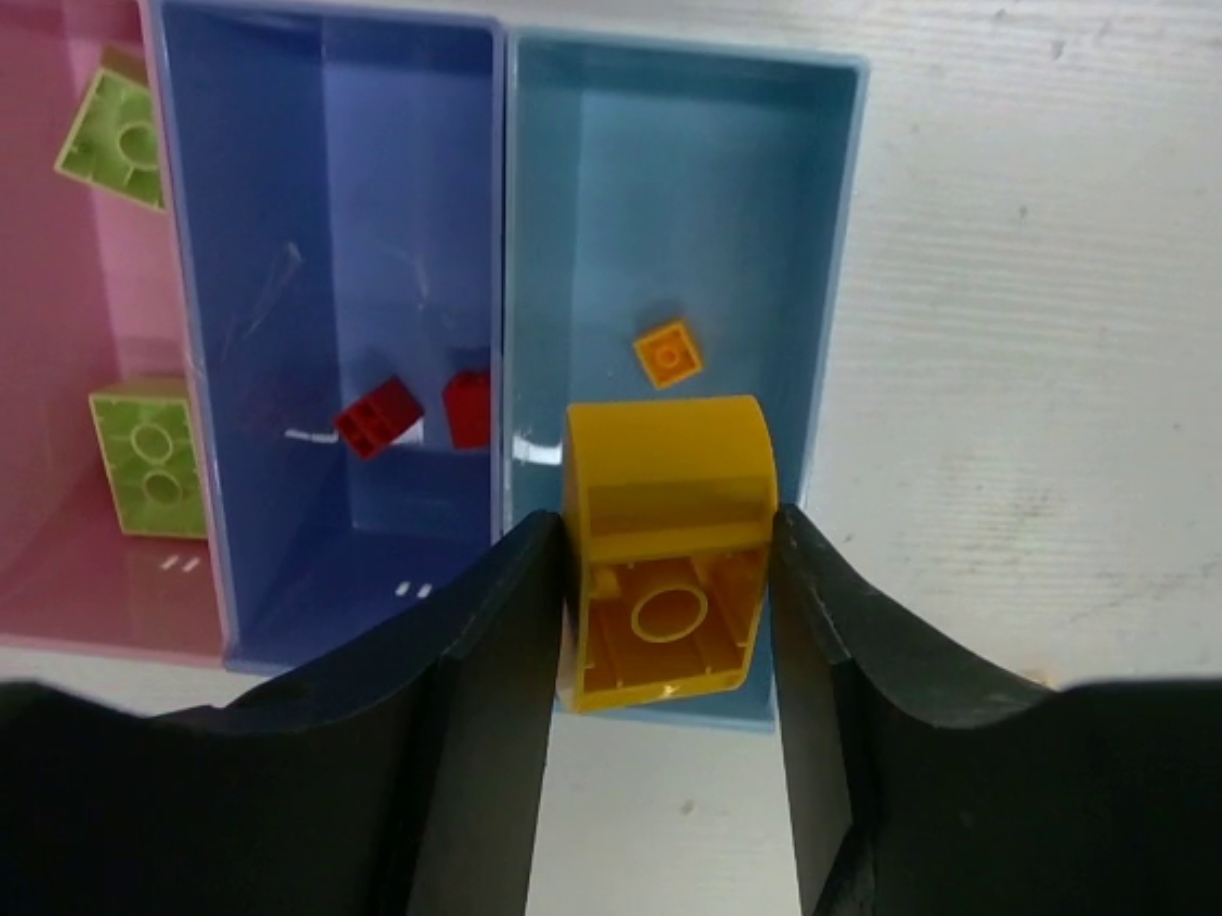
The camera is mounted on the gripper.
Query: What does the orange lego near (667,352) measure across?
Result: 17 mm.
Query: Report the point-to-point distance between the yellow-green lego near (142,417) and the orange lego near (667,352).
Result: 162 mm.
